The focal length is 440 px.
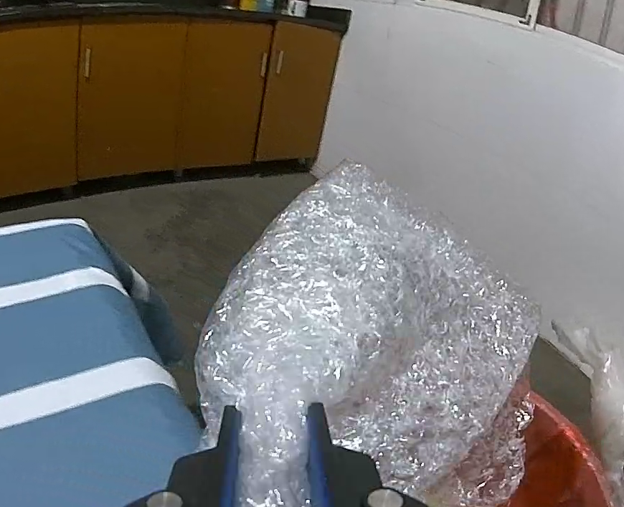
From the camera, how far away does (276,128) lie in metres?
1.953

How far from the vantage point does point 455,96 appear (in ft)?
4.978

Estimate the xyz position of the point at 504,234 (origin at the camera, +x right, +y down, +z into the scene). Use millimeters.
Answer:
(677, -81, 1449)

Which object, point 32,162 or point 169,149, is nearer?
point 32,162

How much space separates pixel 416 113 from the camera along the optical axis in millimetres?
1671

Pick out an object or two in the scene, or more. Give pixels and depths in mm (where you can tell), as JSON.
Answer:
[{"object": "bubble wrap", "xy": [364, 316], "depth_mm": 140}, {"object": "clear plastic bag", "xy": [620, 396]}]

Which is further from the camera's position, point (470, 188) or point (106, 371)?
point (470, 188)

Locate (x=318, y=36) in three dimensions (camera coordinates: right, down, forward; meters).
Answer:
(0.044, -0.982, 1.814)

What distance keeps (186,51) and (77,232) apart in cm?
135.5

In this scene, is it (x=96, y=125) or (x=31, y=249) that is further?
(x=96, y=125)

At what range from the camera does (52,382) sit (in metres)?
0.252

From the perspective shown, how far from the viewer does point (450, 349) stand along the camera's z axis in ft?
0.514

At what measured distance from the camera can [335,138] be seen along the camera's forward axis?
2054mm

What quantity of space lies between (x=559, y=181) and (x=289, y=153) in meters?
1.238

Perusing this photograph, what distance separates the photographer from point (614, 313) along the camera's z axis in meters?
1.139

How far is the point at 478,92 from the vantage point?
143.7 centimetres

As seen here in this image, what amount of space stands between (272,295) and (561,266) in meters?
1.423

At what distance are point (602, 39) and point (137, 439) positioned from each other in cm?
174.3
